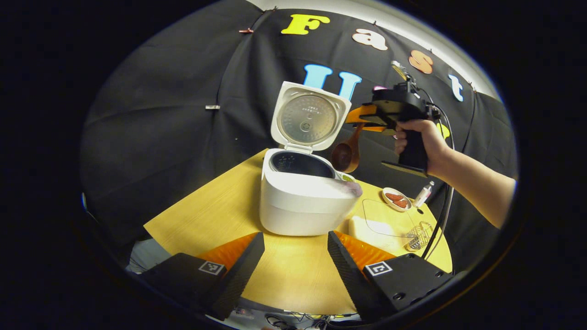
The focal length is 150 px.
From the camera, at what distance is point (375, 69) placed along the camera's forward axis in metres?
0.562

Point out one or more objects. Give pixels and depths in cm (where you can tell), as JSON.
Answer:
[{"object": "inner pot", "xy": [303, 164], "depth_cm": 53.5}, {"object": "rice cooker", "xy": [303, 201], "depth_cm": 26.7}, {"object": "wire basket", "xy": [418, 236]}, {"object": "bench", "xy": [220, 206], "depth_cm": 38.5}, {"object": "booth wall", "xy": [174, 114], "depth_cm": 51.4}]

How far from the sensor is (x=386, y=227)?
0.419m

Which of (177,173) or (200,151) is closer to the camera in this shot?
(177,173)

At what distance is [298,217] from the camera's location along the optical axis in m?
0.292

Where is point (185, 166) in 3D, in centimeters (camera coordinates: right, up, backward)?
(-66.6, 0.4, -71.9)

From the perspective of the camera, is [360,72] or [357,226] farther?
[360,72]

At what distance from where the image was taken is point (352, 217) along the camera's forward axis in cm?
44.2

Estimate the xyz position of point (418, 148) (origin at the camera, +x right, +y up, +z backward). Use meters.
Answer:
(0.192, 0.032, -0.162)

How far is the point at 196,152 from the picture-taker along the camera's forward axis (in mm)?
771

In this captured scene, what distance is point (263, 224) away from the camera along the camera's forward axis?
13.00 inches

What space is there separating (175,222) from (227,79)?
3.001 feet

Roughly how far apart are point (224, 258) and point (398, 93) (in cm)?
27.7

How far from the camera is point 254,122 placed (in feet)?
2.793

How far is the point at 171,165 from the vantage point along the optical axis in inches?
24.21

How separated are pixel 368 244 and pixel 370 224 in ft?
1.326

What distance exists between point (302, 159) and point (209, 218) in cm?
38.3

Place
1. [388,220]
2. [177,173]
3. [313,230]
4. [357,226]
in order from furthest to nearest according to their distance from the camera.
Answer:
[177,173] > [388,220] > [357,226] > [313,230]
